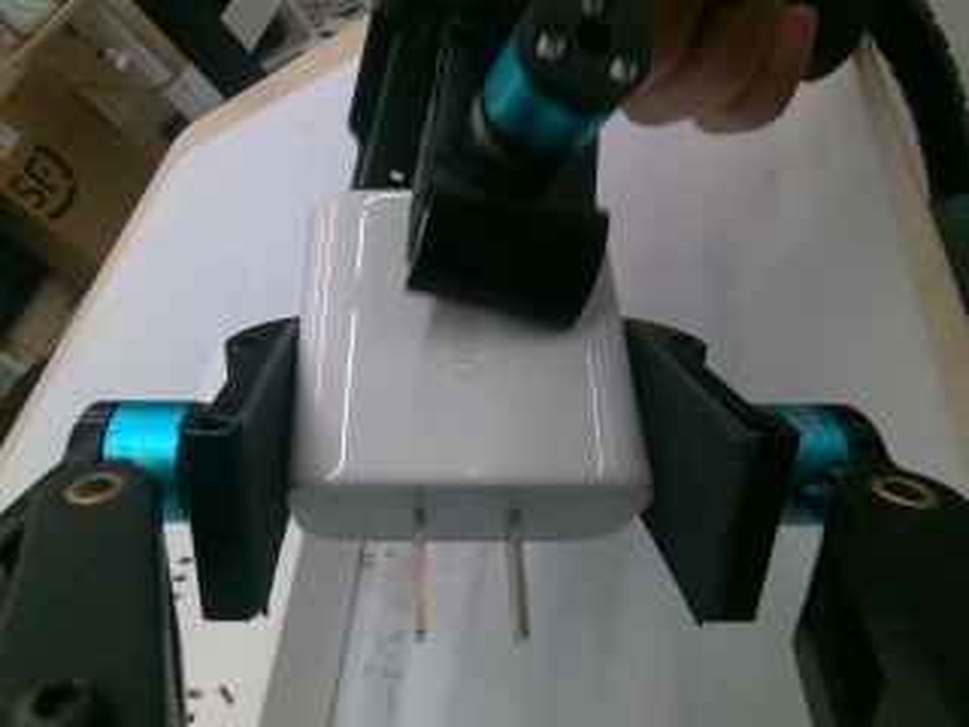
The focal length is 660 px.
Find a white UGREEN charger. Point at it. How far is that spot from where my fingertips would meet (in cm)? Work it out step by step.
Where the fingertips would meet: at (456, 407), depth ≈ 11.4 cm
White UGREEN charger: at (467, 422), depth ≈ 8.6 cm
Forward = object depth - fingertip depth = 8.6 - 11.4 = -2.8 cm
Right of the fingertips ≈ -0.1 cm
Down from the fingertips ≈ 0.0 cm
Straight-line distance = sqrt(forward^2 + right^2 + down^2) = sqrt((-2.8)^2 + (-0.1)^2 + 0.0^2) = 2.8 cm
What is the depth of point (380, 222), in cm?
10.4
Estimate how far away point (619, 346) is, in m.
0.09
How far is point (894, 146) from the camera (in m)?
0.20
